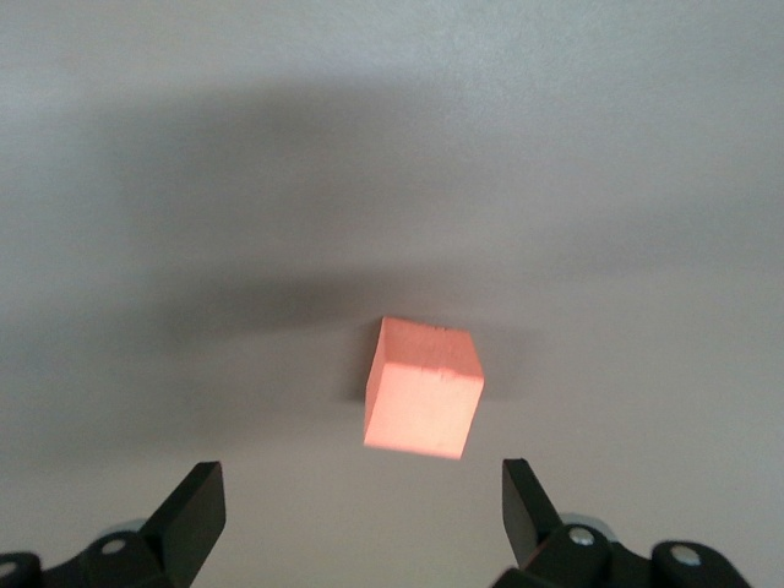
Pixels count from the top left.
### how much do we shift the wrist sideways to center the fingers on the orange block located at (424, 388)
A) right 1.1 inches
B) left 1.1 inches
A)

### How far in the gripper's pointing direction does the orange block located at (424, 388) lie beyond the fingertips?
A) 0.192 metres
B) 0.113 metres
B)

